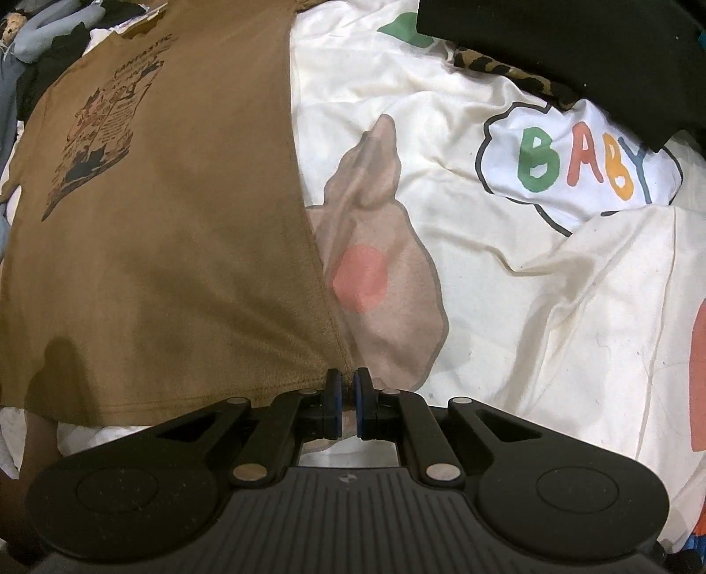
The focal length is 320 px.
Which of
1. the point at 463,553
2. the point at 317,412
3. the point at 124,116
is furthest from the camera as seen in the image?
the point at 124,116

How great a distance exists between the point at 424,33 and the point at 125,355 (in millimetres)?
356

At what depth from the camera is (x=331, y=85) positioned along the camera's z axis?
0.742ft

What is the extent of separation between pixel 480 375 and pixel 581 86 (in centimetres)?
22.2

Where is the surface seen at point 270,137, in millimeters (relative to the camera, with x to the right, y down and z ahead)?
(-61, -127, 222)

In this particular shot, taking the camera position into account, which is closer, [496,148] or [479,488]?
[479,488]

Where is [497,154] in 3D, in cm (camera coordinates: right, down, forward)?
(9.9, -10.1, 18.9)

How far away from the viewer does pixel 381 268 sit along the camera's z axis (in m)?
0.196

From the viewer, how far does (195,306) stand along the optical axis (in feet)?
0.684

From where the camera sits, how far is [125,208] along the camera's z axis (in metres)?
0.242

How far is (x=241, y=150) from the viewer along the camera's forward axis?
0.740 feet

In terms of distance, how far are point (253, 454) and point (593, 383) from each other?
19.8 centimetres

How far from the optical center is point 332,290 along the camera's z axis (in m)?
0.196

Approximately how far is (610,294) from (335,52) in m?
0.296

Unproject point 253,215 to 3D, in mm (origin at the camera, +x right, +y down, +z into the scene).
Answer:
(-67, -61, 212)

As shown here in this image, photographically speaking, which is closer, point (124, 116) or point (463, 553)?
point (463, 553)

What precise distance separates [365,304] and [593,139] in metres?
0.201

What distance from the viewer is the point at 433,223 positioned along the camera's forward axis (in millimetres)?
197

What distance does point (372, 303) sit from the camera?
19.4 centimetres

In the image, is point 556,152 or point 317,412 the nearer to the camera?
point 317,412

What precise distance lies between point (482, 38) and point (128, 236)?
33.3cm

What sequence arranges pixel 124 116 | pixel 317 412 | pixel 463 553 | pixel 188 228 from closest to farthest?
1. pixel 463 553
2. pixel 317 412
3. pixel 188 228
4. pixel 124 116

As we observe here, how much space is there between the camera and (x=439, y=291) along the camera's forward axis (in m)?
0.191
